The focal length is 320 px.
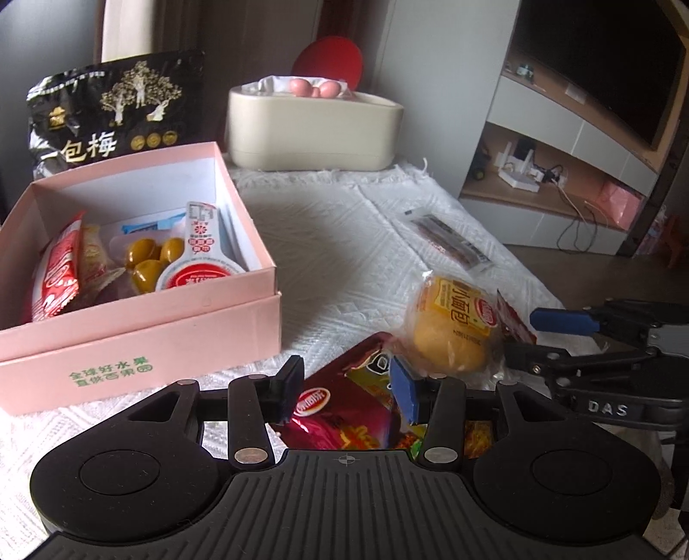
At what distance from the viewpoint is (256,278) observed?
14.2 cm

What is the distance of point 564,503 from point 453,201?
16.21 inches

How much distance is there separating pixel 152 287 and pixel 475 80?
112.2cm

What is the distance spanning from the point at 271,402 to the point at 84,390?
124mm

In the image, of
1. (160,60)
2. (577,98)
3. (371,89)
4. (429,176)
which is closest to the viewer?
(160,60)

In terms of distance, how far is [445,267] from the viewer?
291mm

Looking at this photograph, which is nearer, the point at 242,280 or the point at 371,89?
the point at 242,280

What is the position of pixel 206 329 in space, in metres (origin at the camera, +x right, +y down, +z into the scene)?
(-0.067, 0.022, 0.144)

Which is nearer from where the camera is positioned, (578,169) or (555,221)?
(555,221)

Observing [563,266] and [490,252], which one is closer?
[490,252]

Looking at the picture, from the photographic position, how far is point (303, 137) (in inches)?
14.31

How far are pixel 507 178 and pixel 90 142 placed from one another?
64.86 inches

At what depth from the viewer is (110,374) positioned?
0.13 m

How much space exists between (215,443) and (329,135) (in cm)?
35.8

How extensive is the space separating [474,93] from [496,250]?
875 mm

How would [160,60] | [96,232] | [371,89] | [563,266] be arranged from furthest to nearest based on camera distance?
[563,266]
[371,89]
[160,60]
[96,232]

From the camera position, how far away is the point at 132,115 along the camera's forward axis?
0.27m

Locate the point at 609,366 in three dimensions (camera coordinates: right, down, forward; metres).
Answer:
(0.136, 0.042, 0.120)

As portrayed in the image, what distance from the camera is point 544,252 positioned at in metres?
1.51

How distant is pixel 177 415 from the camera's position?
0.07 meters

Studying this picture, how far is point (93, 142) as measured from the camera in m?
0.26

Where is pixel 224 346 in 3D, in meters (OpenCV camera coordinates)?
(-0.064, 0.033, 0.159)

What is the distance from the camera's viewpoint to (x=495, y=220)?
1.33 meters
